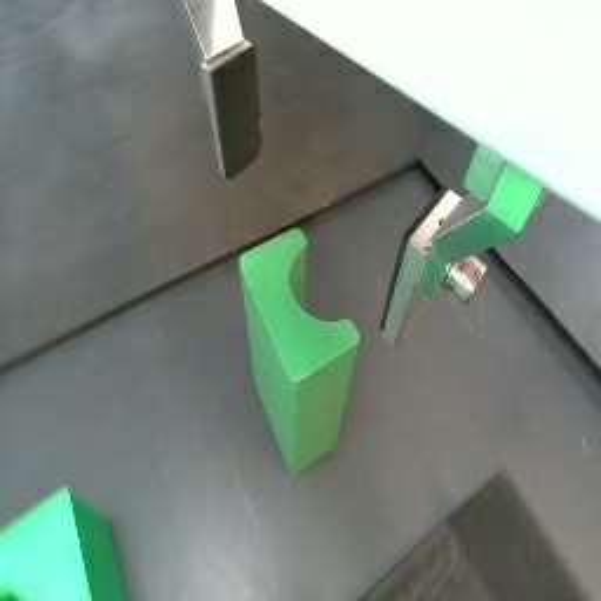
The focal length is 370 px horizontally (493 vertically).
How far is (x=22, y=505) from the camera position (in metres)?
0.224

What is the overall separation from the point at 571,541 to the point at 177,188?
0.318 meters

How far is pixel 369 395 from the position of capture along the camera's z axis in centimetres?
25.9

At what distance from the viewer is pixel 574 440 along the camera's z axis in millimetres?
246

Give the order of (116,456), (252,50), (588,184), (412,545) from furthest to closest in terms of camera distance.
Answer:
(116,456) → (412,545) → (252,50) → (588,184)

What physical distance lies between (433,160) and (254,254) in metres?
0.243

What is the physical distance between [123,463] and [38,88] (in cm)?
19.7

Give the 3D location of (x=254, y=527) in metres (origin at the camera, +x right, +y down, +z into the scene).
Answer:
(-0.023, 0.103, 0.221)

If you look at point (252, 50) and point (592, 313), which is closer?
point (252, 50)

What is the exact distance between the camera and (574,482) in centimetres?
23.4

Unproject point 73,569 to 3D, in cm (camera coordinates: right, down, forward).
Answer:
(-10.0, 9.2, 16.5)

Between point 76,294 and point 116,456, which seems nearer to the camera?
point 116,456

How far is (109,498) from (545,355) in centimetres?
31.6

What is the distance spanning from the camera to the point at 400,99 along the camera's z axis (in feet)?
1.133

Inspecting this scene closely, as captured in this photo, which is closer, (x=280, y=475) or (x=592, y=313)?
(x=280, y=475)

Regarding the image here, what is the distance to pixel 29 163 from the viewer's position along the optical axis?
249 mm

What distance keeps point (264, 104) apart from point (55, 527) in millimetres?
255

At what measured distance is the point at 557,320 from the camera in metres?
0.278

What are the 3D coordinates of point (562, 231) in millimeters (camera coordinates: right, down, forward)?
(208, -40, 281)

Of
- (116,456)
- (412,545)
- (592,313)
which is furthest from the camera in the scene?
(592,313)

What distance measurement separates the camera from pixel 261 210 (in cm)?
31.1

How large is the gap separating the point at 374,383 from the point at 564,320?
5.94 inches

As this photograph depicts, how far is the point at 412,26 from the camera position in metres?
0.064
